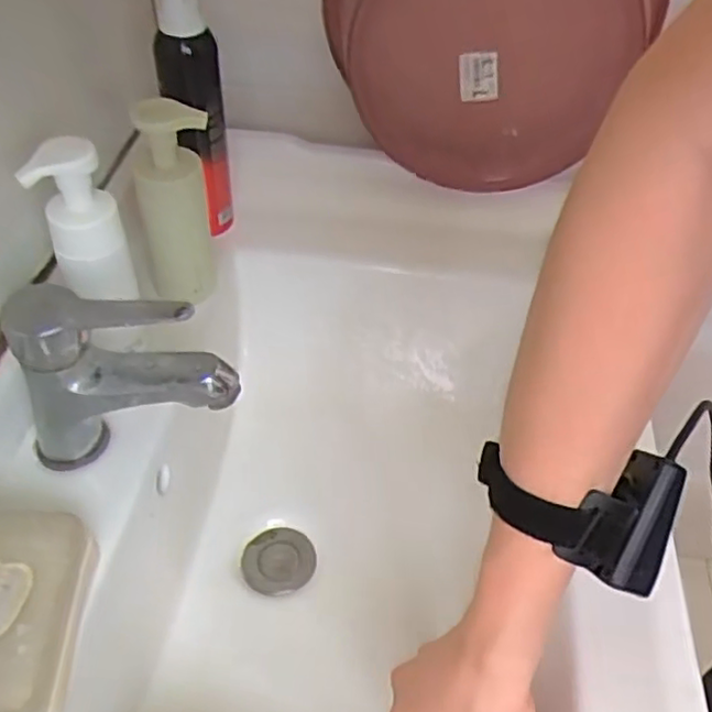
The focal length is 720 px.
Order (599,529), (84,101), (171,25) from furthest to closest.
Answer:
1. (84,101)
2. (171,25)
3. (599,529)

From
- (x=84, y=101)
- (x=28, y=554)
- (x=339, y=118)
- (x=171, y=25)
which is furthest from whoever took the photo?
(x=339, y=118)

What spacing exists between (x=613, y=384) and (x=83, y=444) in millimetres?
352

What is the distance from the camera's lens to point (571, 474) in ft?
1.04

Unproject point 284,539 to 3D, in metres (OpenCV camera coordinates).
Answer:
(-0.060, 0.155, 0.611)

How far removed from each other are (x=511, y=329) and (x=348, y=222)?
189 millimetres

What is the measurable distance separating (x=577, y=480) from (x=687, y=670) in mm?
148

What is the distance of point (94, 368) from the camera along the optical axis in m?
0.44

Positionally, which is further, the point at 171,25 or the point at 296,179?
the point at 296,179

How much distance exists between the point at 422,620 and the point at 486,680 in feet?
0.55

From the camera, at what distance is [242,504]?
636mm

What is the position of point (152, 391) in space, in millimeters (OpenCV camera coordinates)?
(-120, 21, 427)

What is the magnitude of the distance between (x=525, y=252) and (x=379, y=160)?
0.564ft

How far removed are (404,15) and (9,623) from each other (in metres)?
0.53

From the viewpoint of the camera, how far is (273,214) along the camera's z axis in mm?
733

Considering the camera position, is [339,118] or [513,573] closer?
[513,573]

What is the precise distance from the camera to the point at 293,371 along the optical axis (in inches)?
26.20

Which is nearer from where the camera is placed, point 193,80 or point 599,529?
point 599,529

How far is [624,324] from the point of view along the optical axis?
0.934ft

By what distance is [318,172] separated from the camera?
70.1 centimetres

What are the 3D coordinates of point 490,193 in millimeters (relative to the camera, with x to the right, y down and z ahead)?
(127, -154, 683)

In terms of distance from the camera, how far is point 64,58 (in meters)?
0.59

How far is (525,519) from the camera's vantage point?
12.88 inches
